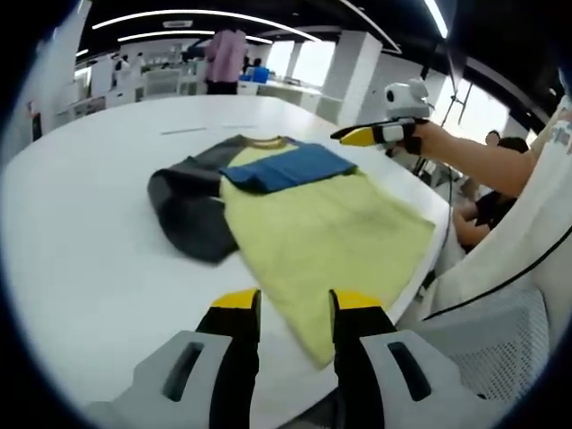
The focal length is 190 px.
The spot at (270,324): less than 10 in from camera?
Yes.
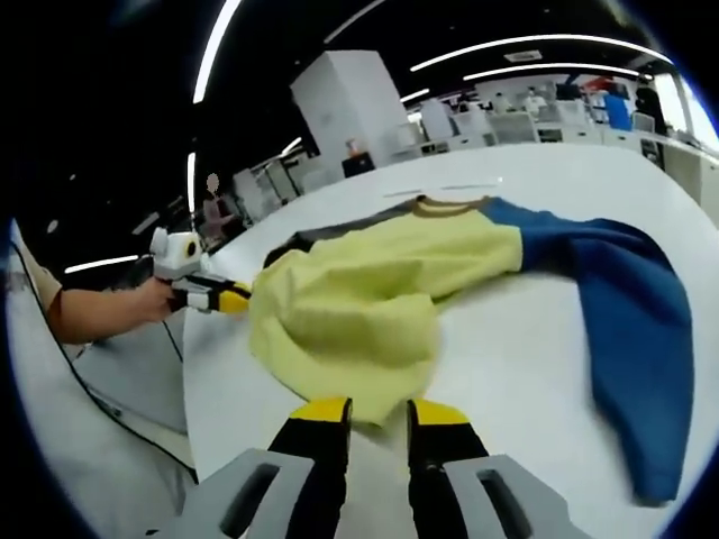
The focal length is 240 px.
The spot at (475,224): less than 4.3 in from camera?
No.
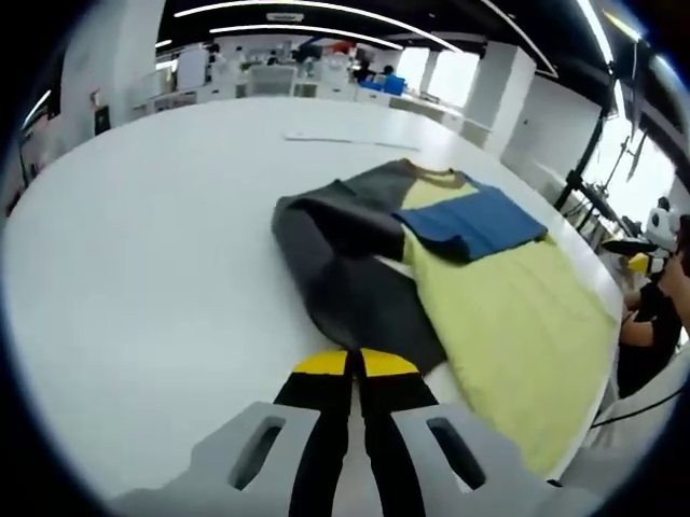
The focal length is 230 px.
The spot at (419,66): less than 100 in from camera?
No.
